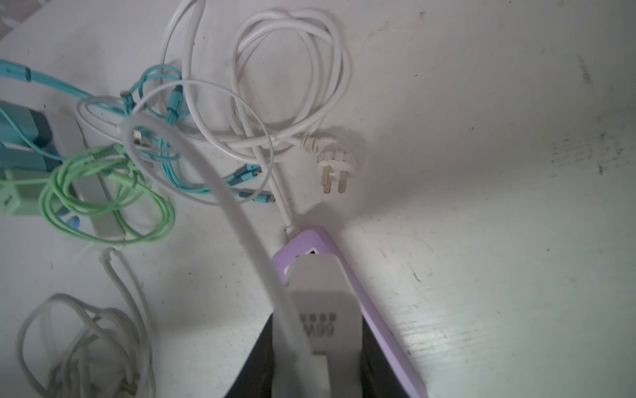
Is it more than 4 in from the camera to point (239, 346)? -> yep
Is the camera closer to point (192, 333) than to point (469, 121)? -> nope
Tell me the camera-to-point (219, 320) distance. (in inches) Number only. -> 9.1
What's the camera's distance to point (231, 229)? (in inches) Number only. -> 9.2
